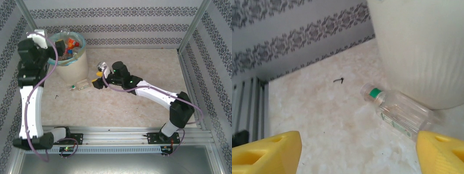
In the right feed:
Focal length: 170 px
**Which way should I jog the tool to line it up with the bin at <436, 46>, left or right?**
right

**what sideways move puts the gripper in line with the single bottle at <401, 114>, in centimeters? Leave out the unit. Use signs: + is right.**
8.3

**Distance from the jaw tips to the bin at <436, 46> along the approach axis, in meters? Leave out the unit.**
0.163

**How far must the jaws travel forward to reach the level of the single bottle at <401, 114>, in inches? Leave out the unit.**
7.5

